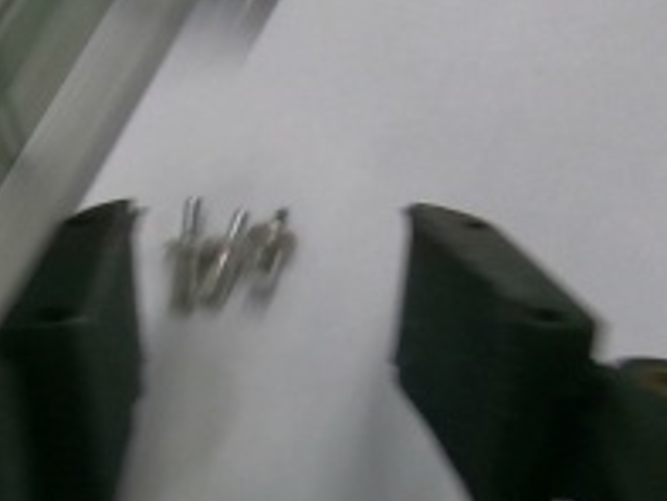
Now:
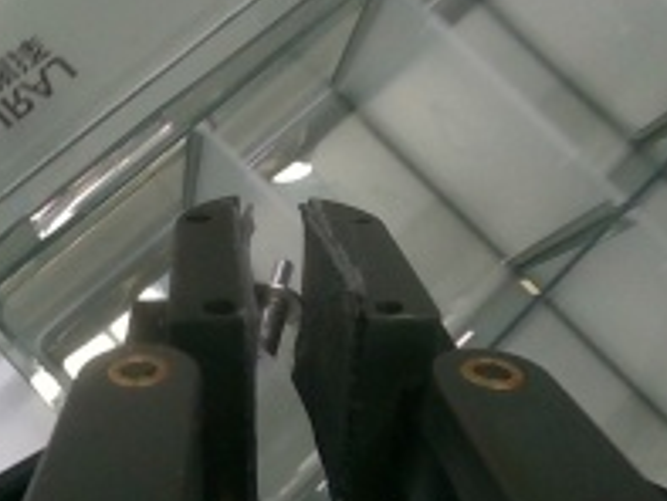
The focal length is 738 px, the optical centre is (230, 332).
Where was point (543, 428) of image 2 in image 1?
on the gripper
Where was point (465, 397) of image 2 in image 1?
on the gripper
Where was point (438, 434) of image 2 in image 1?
on the gripper
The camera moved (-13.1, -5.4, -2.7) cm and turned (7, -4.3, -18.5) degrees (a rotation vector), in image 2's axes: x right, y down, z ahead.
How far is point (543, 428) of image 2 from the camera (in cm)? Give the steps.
In image 1: it moves with the camera, so can't triangulate
Depth ≈ 7.1 cm
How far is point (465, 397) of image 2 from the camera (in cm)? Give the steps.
In image 1: it moves with the camera, so can't triangulate
Depth ≈ 7.6 cm
